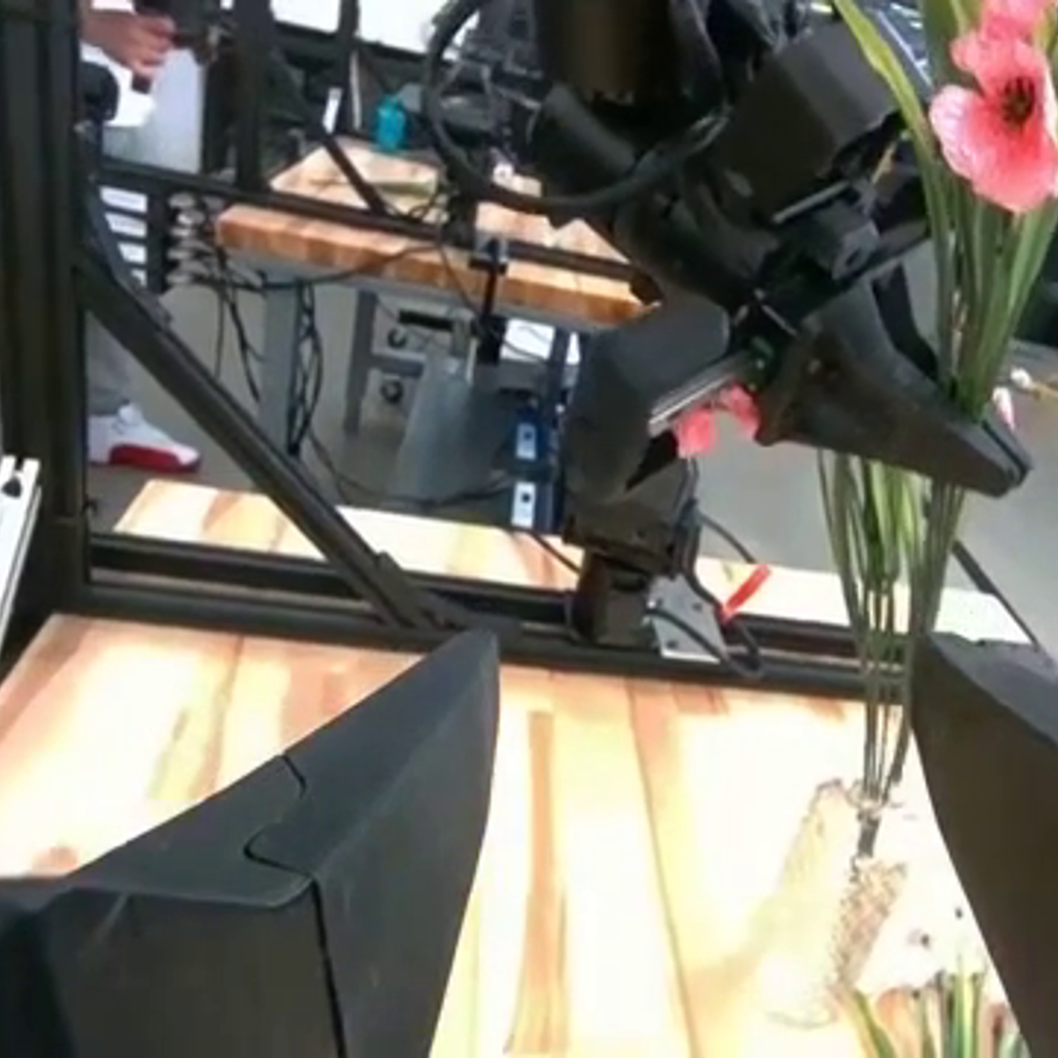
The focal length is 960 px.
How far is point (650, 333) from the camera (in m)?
0.260
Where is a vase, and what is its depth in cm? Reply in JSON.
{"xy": [836, 891], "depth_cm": 42.0}
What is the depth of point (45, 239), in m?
0.486
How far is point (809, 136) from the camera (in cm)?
26.8
